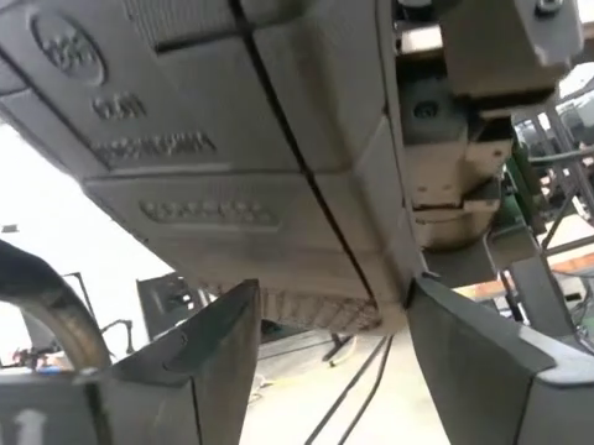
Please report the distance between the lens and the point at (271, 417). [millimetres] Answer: 3364 millimetres
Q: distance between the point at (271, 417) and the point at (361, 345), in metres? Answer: 1.324 metres
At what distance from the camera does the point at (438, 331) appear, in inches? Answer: 3.3 inches
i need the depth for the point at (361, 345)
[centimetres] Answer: 426.8 centimetres
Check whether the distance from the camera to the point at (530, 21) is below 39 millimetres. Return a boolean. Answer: False
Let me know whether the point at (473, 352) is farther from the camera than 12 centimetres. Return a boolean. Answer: False
